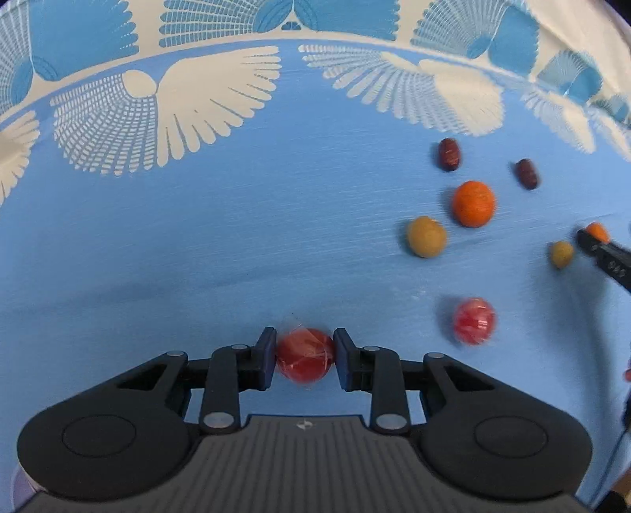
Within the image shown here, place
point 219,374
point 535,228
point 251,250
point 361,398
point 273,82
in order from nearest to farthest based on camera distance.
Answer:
point 219,374
point 361,398
point 251,250
point 535,228
point 273,82

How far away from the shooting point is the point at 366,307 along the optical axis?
0.575ft

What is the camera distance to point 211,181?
202 mm

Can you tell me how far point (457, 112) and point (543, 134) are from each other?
0.516ft

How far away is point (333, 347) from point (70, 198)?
246 millimetres

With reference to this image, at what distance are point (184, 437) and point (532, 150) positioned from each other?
15.46 inches

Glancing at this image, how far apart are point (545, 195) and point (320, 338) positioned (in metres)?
0.281

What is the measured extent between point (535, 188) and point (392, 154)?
0.167m

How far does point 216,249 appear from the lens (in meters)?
0.183

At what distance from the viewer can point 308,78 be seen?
0.249 metres

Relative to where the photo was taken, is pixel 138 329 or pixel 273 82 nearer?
pixel 138 329

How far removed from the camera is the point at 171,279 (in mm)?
174

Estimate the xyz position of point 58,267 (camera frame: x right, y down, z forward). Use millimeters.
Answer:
(-195, 3, 169)

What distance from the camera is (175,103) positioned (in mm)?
228

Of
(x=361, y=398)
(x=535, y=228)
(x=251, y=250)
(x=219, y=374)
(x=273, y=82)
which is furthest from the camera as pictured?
(x=273, y=82)

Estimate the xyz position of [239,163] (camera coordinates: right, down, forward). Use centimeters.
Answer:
(-5.0, -7.6, 20.9)

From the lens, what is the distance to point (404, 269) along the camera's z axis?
7.32 inches

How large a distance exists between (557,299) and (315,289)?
8.47 inches

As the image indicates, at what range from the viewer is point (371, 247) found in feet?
0.624

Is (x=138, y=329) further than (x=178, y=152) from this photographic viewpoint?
No

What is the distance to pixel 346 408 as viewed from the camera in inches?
5.99

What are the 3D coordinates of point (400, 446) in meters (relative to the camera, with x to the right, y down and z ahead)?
(0.020, 0.038, 0.051)

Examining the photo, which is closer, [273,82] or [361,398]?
[361,398]
